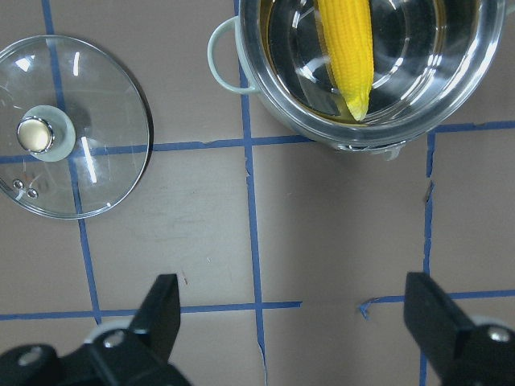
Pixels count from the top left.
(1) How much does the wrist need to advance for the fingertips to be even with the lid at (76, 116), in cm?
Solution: ~35.1 cm
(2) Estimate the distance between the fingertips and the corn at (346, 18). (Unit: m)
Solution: ~0.312 m
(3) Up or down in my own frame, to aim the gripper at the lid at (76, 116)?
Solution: up
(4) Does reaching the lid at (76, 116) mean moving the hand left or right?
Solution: left
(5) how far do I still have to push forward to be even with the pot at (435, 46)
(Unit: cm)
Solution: ~28.8 cm
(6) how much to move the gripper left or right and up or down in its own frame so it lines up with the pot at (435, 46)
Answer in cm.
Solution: right 16.8 cm; up 14.2 cm
